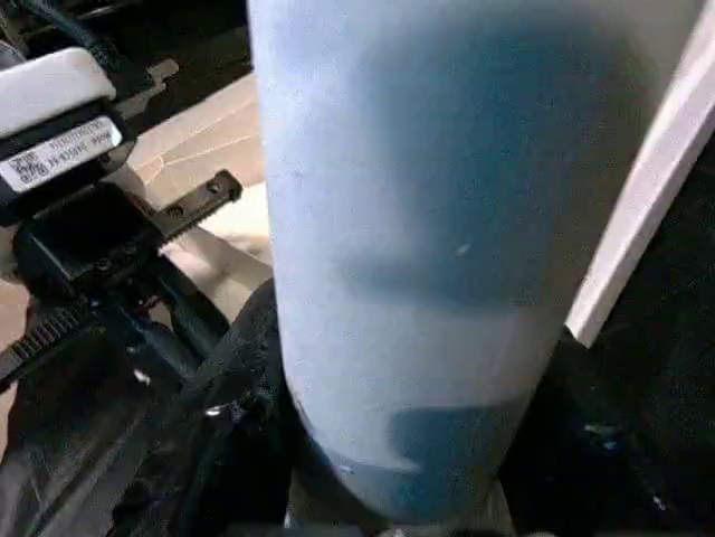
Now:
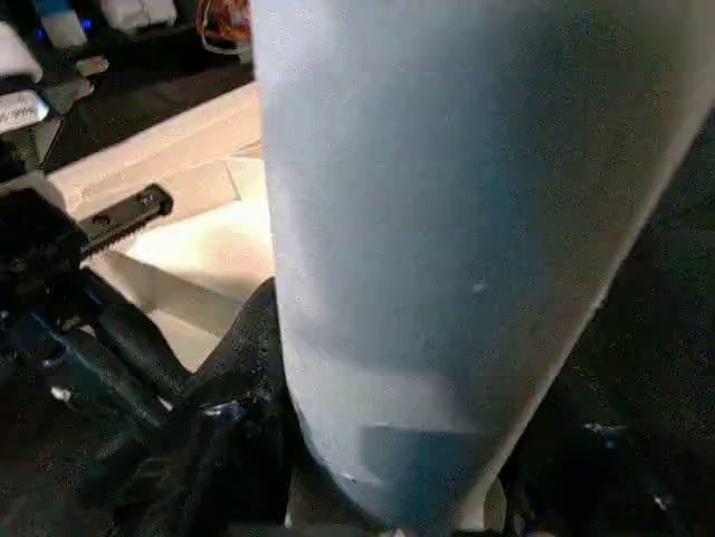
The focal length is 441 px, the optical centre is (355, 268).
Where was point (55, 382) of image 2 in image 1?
[136, 366]
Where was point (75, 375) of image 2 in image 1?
[151, 361]
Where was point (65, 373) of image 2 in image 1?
[144, 359]
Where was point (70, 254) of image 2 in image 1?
[148, 248]
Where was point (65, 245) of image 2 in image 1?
[142, 242]
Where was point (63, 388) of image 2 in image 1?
[142, 371]
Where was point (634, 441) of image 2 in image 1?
on the gripper
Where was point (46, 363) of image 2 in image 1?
[130, 349]
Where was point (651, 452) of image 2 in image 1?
on the gripper
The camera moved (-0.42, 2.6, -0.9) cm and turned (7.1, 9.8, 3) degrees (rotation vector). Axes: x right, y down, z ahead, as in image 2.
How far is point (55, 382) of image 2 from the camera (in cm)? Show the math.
In image 1: (136, 366)
Lens distortion: small
Without the rotation = (136, 366) rotated by (-7.1, -9.8, -3) degrees = (28, 456)
Shift in y = 456 - 382 = 74 px
Pixels from centre = 456 - 268 = 188 px
Depth = (focal length · move down - pixels from centre · move ahead) / shift = (441 · 2.6 - 188 · (-0.9)) / 74 = (1146.6 - (-169.2)) / 74 = 1315.8 / 74 = 17.8 cm
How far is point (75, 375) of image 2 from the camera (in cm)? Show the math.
In image 1: (151, 361)
Lens distortion: small
Without the rotation = (151, 361) rotated by (-7.1, -9.8, -3) degrees = (48, 448)
Shift in y = 448 - 375 = 73 px
Pixels from centre = 448 - 268 = 180 px
Depth = (focal length · move down - pixels from centre · move ahead) / shift = (441 · 2.6 - 180 · (-0.9)) / 73 = (1146.6 - (-162)) / 73 = 1308.6 / 73 = 17.9 cm
